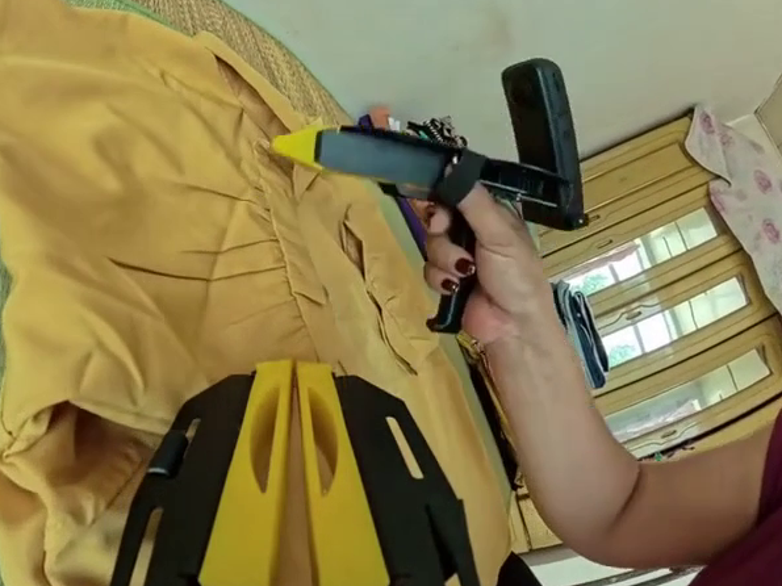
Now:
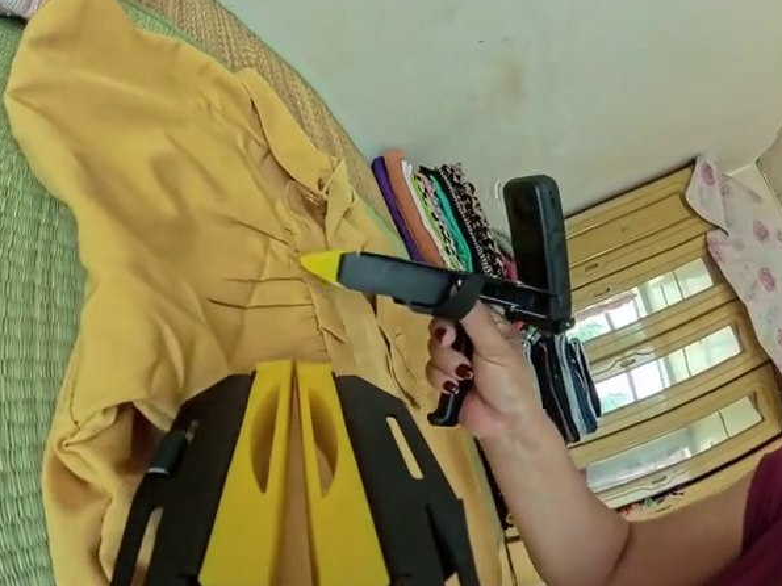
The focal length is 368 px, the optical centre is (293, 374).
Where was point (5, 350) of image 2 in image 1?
out of view
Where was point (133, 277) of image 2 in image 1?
[51, 271]
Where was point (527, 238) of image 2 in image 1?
moved
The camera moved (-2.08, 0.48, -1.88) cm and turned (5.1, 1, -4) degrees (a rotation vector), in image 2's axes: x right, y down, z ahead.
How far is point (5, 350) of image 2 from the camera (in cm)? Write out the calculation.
Match in image 1: out of view, so can't triangulate
Estimated depth ~ 11.3 cm
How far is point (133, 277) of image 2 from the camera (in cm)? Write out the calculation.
Match in image 1: (51, 271)
Lens distortion: too large to triangulate
Estimated depth ~ 12.3 cm
